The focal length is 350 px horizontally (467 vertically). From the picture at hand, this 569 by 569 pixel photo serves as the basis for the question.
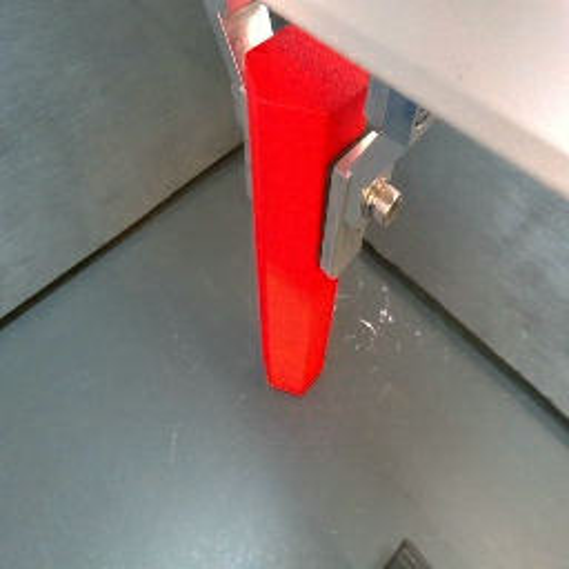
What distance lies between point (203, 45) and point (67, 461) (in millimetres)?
263

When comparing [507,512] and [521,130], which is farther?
[507,512]

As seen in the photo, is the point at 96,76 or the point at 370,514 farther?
the point at 96,76

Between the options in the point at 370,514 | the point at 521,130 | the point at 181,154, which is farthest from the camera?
the point at 181,154

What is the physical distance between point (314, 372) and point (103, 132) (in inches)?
8.26

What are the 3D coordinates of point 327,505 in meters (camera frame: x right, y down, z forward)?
(0.028, 0.091, 0.192)

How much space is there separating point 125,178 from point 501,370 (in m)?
0.294

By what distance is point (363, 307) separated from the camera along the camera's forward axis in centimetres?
25.2

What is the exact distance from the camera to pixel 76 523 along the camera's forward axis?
0.615ft

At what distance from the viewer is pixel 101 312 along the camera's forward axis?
0.822ft

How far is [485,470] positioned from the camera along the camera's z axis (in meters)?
0.200

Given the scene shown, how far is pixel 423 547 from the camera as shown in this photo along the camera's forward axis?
0.182 meters

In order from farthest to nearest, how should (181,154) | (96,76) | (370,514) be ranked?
(181,154) > (96,76) > (370,514)

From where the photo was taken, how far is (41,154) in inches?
9.70

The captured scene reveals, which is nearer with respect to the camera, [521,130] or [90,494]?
[521,130]

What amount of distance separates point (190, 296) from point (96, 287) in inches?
2.83

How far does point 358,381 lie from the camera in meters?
0.226

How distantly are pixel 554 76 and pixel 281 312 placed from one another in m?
0.130

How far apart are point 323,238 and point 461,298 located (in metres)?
0.138

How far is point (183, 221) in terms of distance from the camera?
11.52 inches

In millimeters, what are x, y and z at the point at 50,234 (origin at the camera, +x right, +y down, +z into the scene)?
(-167, -29, 252)

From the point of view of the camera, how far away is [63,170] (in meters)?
0.254

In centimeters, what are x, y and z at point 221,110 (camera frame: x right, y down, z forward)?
(-5.2, -12.2, 31.8)
